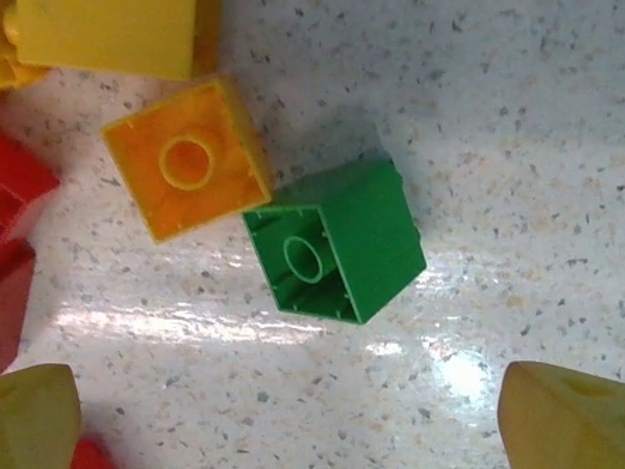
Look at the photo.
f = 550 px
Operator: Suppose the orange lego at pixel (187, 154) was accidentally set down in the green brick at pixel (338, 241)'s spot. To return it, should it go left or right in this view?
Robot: left
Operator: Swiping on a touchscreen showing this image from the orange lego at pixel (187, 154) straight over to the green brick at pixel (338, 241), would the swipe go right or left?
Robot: right
